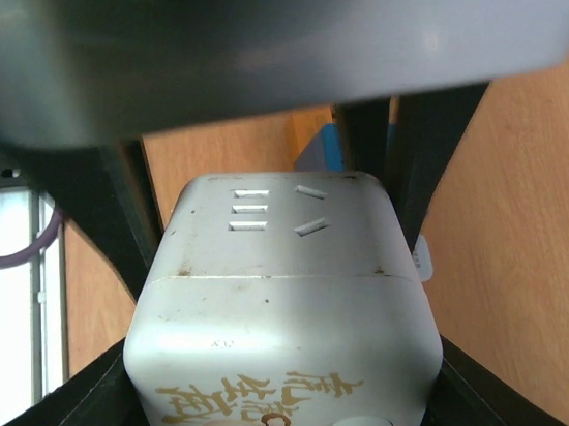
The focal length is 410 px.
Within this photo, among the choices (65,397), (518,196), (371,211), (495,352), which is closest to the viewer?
(65,397)

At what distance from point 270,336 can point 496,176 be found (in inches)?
13.47

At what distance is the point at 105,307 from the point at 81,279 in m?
0.025

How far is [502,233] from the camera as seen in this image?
340 millimetres

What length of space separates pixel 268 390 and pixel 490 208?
0.325 m

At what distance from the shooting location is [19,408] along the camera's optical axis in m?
0.252

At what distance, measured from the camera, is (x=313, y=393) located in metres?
0.063

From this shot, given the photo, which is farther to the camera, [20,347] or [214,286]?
[20,347]

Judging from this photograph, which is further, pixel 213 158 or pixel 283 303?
pixel 213 158

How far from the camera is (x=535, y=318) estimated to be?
0.327 metres

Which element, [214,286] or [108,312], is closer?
[214,286]

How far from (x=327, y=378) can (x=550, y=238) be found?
1.160 feet

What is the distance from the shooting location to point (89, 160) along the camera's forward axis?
0.079m

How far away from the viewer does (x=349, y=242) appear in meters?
0.085

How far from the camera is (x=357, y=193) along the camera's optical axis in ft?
0.323

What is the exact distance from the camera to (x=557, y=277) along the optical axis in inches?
13.34

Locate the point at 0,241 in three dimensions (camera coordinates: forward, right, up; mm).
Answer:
(271, -192, -19)

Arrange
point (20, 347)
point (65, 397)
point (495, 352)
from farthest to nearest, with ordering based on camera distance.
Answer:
point (495, 352) → point (20, 347) → point (65, 397)

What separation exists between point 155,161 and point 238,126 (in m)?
0.069

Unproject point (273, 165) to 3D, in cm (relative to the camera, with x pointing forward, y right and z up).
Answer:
(31.9, -0.9, 3.7)

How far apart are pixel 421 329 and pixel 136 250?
0.210ft

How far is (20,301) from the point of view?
0.266m

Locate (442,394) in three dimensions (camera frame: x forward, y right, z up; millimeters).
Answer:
(73, 28, -33)
